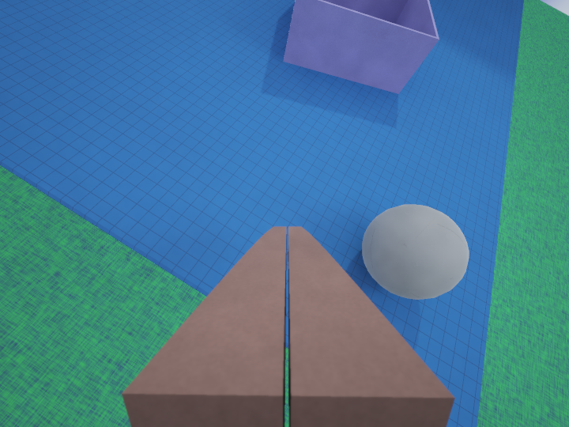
Find the distance between the bin seen at <362, 39> and the camera.
1) 20.9 cm
2) 5.6 cm
3) 2.9 cm
4) 10.8 cm
1

In terms of distance from the camera, by what margin does point <102, 249> exceed point <484, 259>?
1) 68.2 cm
2) 123.6 cm
1

Which object lies further away from the lens, point <9, 81> or the ball seen at <415, 251>?
1) point <9, 81>
2) the ball seen at <415, 251>
1

How far does point <386, 80> lie from the point of view of this shot?
1) 39.6 cm
2) 65.3 cm
3) 24.0 cm
3

